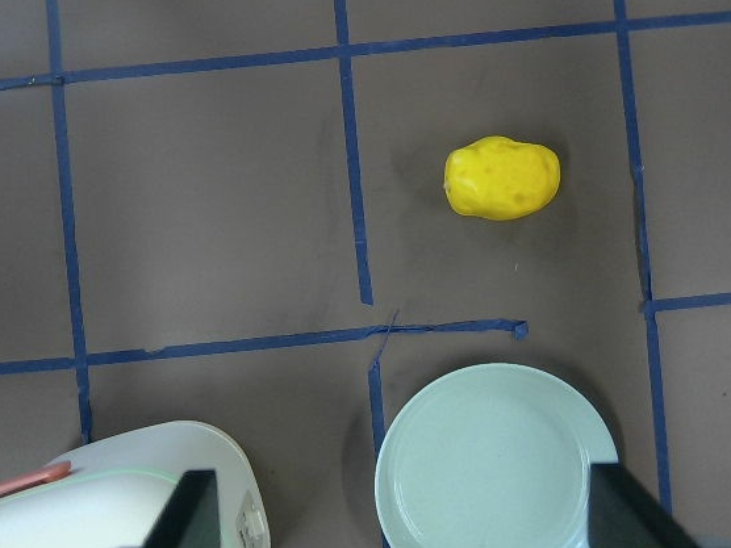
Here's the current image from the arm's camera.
> Could you figure out which of the spot at (243, 321) and the spot at (619, 503) is farther away? Reply in plain English.
The spot at (243, 321) is further away.
> If I drew a straight line from the spot at (134, 204) to the spot at (658, 293), how long would it be? Reply in plain English.
Best guess: 449 millimetres.
> Give me the range from the camera to the spot at (134, 204). Reply in plain English.
Estimated at 508 millimetres.
> how far away is the spot at (658, 293) from the camera in this shot
Reply in plain English.
About 519 millimetres from the camera.
> Is distance camera to the spot at (257, 309) smaller than 1000 millimetres? (Y/N)
Y
